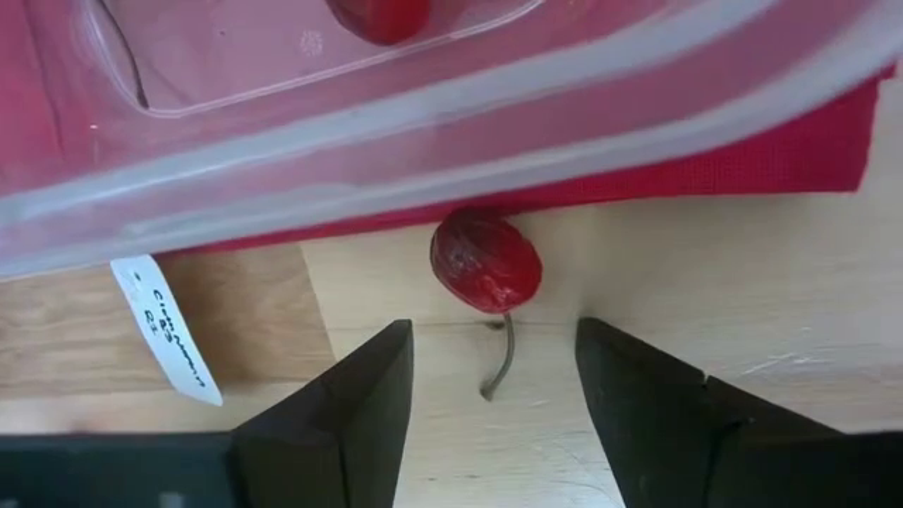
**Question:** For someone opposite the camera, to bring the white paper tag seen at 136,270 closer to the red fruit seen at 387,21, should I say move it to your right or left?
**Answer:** left

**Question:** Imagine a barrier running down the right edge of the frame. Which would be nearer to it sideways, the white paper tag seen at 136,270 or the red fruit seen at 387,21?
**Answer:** the red fruit

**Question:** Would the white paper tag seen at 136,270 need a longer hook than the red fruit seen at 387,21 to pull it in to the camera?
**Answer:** yes

